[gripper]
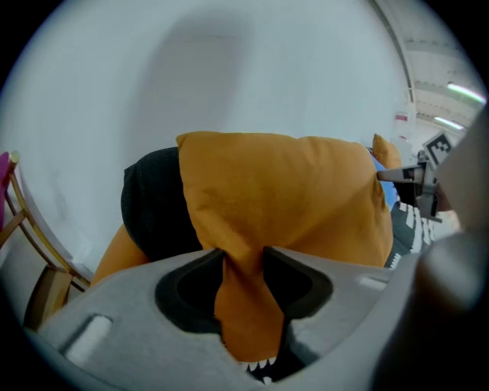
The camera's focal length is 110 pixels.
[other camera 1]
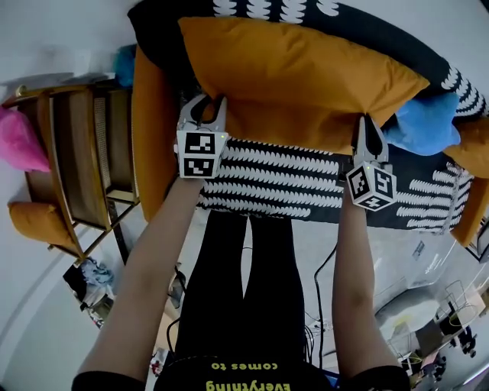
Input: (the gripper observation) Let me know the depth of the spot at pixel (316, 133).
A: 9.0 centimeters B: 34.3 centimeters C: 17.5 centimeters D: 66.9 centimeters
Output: B
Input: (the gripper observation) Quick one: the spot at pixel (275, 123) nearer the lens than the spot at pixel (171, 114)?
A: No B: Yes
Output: A
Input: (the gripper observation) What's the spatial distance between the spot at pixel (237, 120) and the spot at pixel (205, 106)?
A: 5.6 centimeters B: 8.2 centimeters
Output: B
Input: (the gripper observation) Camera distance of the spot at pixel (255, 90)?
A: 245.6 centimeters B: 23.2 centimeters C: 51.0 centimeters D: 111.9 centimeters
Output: B
